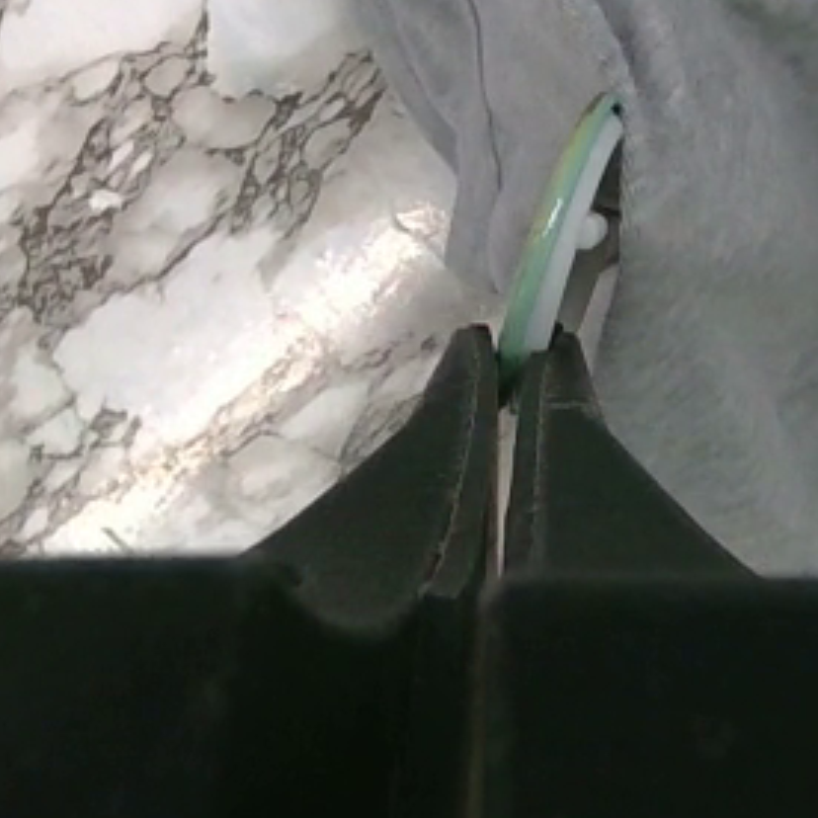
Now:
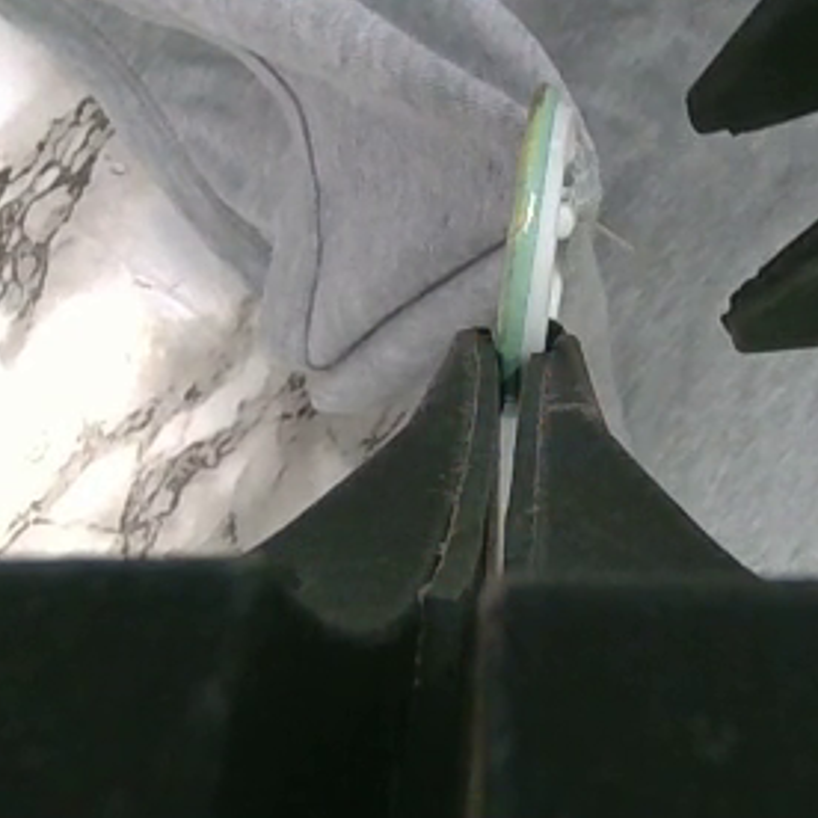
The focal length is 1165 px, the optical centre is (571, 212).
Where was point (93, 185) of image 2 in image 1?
[372, 122]
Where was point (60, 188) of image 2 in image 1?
[342, 120]
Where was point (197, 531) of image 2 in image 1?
hidden
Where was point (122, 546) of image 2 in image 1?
[339, 475]
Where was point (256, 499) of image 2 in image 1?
hidden
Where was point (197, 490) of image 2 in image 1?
hidden
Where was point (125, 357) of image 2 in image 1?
[373, 295]
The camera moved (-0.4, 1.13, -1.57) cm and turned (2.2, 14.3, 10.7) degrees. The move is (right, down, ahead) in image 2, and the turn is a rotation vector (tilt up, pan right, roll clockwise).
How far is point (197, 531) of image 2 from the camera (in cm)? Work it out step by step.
Match in image 1: hidden, so can't triangulate
Depth by eye ≈ 29.4 cm
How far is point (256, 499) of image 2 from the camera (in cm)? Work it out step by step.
Match in image 1: hidden, so can't triangulate
Depth by eye ≈ 29.8 cm
